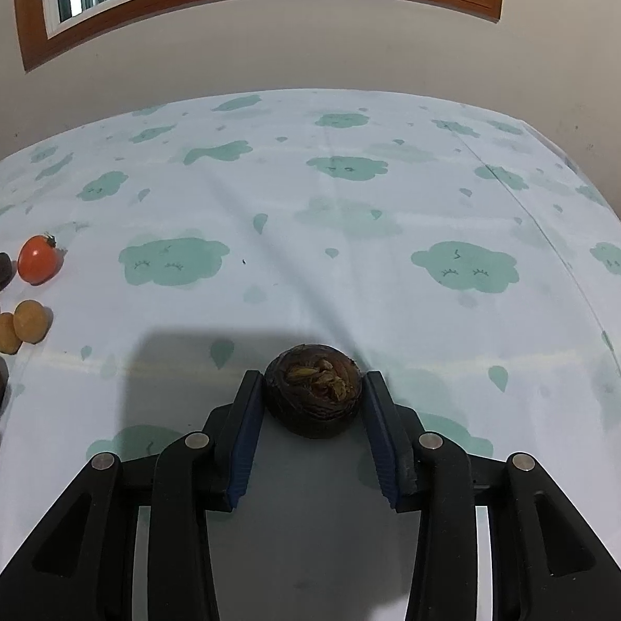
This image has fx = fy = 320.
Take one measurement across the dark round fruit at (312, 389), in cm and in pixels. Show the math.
Real size ≈ 3.5 cm
Edges: (312, 344), (312, 438)
Apparent size = 438 − 344 = 94 px
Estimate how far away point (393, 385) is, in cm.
12.8
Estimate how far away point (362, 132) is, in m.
0.30
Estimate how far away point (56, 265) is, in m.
0.18
